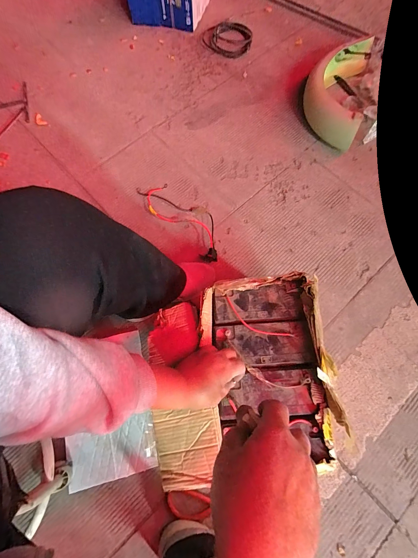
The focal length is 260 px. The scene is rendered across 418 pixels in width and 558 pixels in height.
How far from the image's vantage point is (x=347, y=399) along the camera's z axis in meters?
0.605

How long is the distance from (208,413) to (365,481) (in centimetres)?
43.2

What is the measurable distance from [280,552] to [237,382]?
0.978 feet

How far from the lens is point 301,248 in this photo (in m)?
0.726

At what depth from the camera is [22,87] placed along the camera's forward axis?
874mm

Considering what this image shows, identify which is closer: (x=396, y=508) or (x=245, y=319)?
(x=245, y=319)

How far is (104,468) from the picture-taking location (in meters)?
0.560

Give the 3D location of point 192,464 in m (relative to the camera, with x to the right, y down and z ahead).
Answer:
(-0.024, 0.270, 0.383)

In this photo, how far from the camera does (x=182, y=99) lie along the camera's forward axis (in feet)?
2.941

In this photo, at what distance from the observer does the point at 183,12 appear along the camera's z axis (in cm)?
97.7

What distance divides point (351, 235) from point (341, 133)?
0.296 m

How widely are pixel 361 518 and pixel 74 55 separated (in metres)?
1.537

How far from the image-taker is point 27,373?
21.8 cm

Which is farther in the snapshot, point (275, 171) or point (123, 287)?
point (275, 171)

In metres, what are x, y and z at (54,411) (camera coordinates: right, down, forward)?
(-0.138, 0.119, 0.234)

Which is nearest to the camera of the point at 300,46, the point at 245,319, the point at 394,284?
the point at 245,319

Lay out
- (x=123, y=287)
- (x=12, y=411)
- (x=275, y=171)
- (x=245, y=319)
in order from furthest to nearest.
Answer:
(x=275, y=171)
(x=245, y=319)
(x=123, y=287)
(x=12, y=411)

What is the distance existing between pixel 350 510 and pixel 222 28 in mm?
1514

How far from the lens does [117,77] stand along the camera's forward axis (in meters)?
0.910

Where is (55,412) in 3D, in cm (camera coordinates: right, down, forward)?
(-13.7, 11.9, 23.5)

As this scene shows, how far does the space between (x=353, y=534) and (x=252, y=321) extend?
49.3 centimetres

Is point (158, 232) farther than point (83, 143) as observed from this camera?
No

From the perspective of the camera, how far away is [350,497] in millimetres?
553
